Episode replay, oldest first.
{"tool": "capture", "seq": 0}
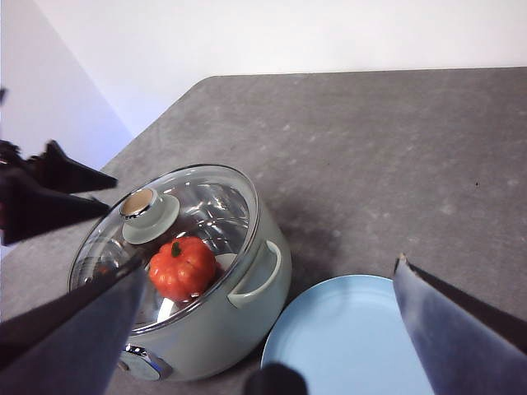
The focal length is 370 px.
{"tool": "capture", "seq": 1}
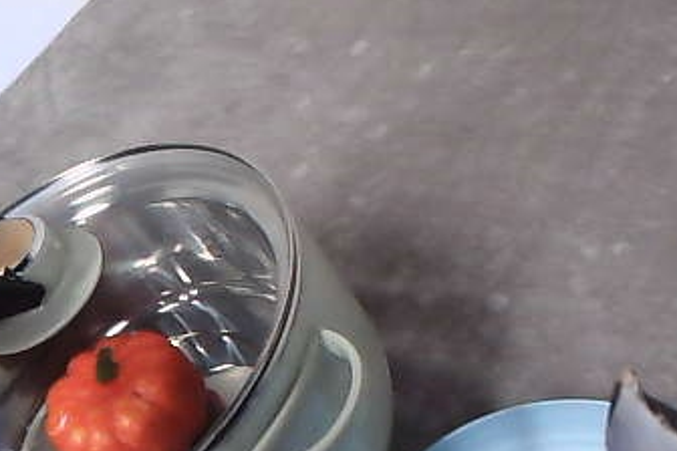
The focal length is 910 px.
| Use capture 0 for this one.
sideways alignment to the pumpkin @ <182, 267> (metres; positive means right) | -0.10 |
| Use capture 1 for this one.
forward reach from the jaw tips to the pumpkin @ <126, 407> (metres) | 0.26 |
